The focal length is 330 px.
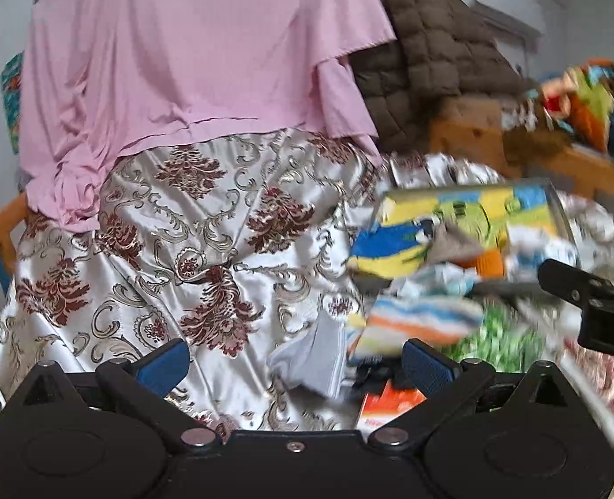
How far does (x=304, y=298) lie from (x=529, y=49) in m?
2.42

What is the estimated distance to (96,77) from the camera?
2.581 feet

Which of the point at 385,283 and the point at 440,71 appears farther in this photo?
the point at 440,71

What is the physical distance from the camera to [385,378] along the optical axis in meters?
0.29

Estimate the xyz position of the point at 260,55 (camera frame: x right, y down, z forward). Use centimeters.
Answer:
(-15.4, -66.9, 98.6)

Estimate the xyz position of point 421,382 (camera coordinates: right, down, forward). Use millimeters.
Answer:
(44, 50, 112)

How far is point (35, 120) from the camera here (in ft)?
2.44

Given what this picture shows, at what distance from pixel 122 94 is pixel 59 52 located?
0.32m

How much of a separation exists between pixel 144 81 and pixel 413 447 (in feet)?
3.76

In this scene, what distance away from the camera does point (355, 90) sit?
85.2 centimetres

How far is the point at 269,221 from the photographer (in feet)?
2.06

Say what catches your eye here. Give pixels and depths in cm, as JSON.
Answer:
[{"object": "small grey cloth", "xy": [314, 363], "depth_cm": 29.2}, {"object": "satin bedspread", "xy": [186, 240], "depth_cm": 57.6}]

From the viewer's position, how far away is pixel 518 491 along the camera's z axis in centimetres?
3.6

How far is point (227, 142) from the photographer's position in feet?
2.55

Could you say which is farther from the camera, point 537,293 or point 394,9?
point 394,9

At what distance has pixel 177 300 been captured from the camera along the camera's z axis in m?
0.49

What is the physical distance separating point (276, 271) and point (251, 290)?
0.06 meters

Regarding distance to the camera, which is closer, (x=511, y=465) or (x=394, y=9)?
(x=511, y=465)
